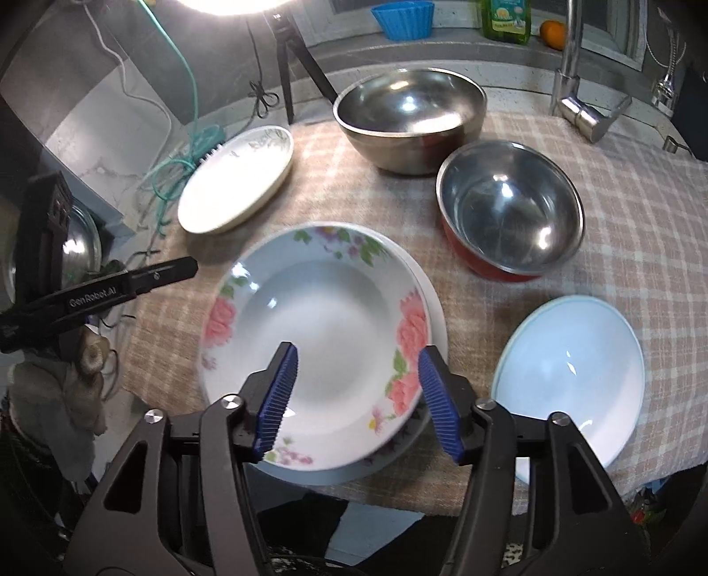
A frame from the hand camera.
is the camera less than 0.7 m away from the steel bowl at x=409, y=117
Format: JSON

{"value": true}

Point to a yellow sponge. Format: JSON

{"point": null}

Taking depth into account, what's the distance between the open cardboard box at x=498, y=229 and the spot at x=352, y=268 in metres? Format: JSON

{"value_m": null}

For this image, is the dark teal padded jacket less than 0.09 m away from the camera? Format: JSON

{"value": null}

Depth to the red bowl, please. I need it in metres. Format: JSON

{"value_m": 0.195}

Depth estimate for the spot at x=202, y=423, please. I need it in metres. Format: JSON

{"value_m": 0.060}

